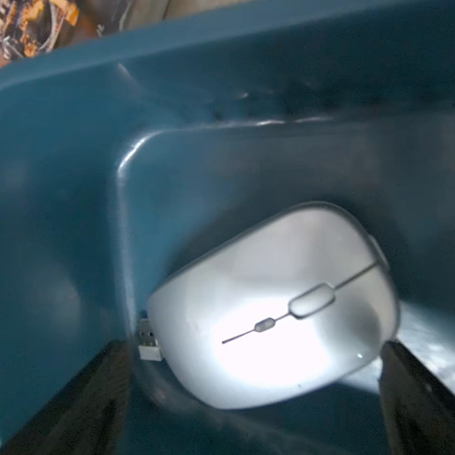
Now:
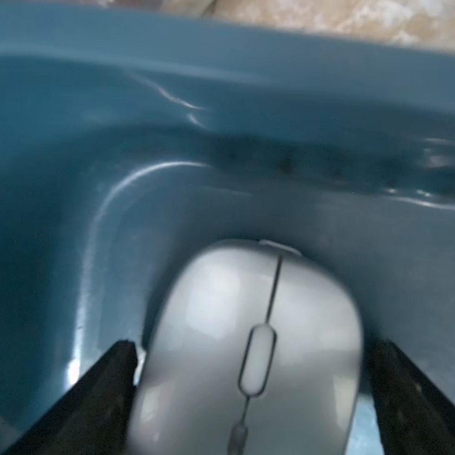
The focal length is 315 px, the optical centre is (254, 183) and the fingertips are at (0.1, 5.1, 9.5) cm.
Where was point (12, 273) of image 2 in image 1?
[80, 214]
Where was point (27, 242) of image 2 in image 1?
[84, 195]
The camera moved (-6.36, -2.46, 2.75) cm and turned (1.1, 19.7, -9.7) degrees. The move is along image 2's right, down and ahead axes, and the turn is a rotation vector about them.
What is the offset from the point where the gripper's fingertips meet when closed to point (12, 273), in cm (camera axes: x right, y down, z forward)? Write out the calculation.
In image 1: (80, 214)
Lens distortion: small
Corrected for the turn = (80, 214) rotated by (-1.1, -19.7, 9.7) degrees = (-108, 180)
Disparity in x = -108 − 12 = -120 px
Pixels from centre = -108 − 254 = -362 px
Depth = (focal length × move right − pixels from centre × move ahead) / disparity = (315 × (-6.36) − (-362) × 2.75) / (-120) = (-2003.4 − (-995.5)) / (-120) = -1007.9 / (-120) = 8.4 cm
Right of the camera ≈ -6.5 cm
Down from the camera ≈ 2.2 cm
Offset = (right, down, depth) − fingertips = (-6.5, 2.2, 8.4) − (0.1, 5.1, 9.5) = (-6.6, -2.9, -1.1) cm
Between the fingers? no
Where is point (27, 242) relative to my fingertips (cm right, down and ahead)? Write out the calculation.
In image 1: (84, 195)
Lens distortion: small
Corrected for the turn = (84, 195) rotated by (-1.1, -19.7, 9.7) degrees = (-96, 157)
Disparity in x = -96 − 27 = -123 px
Pixels from centre = -96 − 254 = -350 px
Depth = (focal length × move right − pixels from centre × move ahead) / disparity = (315 × (-6.36) − (-350) × 2.75) / (-123) = (-2003.4 − (-962.5)) / (-123) = -1040.9 / (-123) = 8.5 cm
Right of the camera = (x − centre x) × depth / focal length = (27 − 254) × 8.5 / 315 = -6.1 cm
Down from the camera = (y − centre y) × depth / focal length = (242 − 183) × 8.5 / 315 = 1.6 cm
Offset = (right, down, depth) − fingertips = (-6.1, 1.6, 8.5) − (0.1, 5.1, 9.5) = (-6.2, -3.5, -1.0) cm
Between the fingers? no
